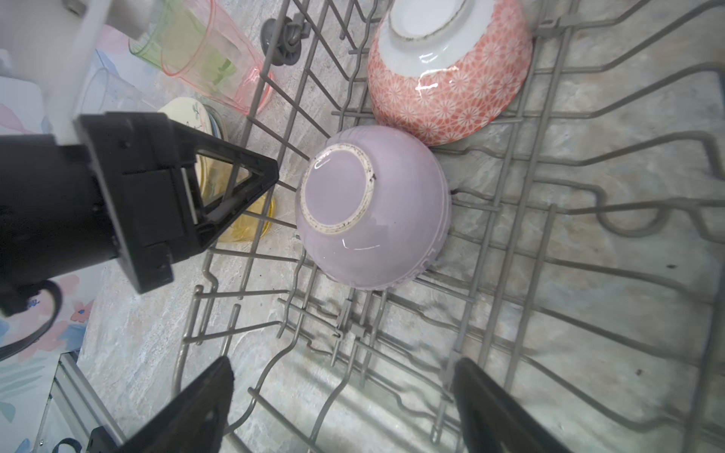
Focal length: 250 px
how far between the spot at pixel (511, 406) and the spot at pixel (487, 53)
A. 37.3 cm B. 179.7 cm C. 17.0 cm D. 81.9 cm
C
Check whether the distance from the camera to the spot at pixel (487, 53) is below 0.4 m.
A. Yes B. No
A
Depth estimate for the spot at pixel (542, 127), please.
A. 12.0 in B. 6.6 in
B
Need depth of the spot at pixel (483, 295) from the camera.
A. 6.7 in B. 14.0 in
A
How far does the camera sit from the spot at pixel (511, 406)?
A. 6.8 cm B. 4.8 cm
A
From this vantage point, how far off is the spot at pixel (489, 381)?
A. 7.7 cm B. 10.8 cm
A
